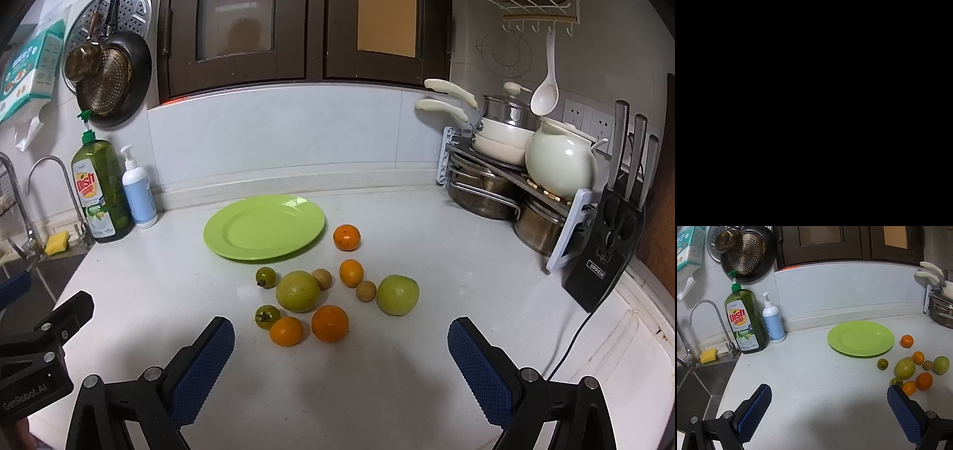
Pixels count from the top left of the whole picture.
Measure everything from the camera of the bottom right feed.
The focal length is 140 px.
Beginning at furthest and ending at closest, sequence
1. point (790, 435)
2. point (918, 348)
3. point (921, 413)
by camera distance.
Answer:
point (918, 348), point (790, 435), point (921, 413)

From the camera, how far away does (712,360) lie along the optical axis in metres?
0.495

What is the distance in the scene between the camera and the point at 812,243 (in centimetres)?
49.0

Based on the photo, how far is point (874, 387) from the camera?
27.6cm

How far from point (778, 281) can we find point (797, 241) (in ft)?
0.625

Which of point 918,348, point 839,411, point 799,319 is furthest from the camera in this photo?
point 799,319

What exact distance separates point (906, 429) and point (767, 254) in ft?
1.745

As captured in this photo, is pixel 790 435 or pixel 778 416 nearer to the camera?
pixel 790 435

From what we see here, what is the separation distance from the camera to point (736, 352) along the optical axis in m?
0.496

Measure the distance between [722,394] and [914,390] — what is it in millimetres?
524

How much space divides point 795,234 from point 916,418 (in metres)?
0.633

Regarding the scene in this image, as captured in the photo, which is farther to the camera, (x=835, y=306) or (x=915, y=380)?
(x=835, y=306)

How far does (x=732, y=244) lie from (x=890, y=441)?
0.657 metres

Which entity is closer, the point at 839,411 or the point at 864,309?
the point at 839,411

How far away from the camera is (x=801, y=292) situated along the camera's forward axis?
517mm

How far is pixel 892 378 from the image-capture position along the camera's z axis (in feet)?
0.940

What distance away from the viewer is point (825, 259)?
0.520m

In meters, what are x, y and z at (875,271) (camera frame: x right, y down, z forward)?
(0.243, -0.282, 0.494)

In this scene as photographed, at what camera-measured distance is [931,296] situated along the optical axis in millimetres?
499

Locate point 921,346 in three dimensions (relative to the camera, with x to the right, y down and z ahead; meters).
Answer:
(0.351, 0.024, 0.365)

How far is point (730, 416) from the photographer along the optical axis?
2.53 inches

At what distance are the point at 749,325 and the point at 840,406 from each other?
14.21 inches

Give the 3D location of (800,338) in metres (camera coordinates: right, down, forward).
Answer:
(-0.053, 0.003, 0.512)
